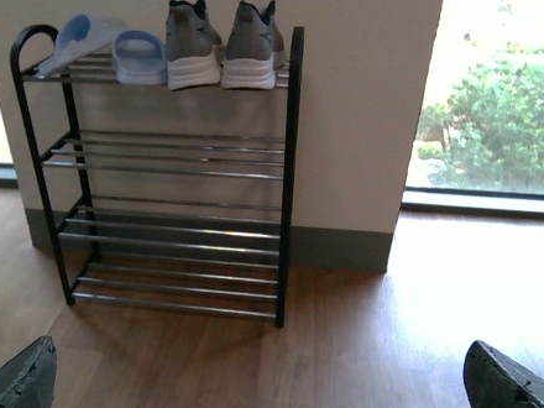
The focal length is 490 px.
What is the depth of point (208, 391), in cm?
90.2
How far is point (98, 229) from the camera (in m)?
1.261
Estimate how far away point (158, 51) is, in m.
0.826
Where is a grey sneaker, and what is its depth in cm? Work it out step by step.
Pixel: (193, 45)
Edges: (189, 4), (197, 84)
Size in the image = √((197 − 189)² + (84 − 4)²) = 80 px
True size ≈ 11.7 cm
Depth = focal length × true size / size in the image = 490 × 11.7 / 80 = 71.7 cm
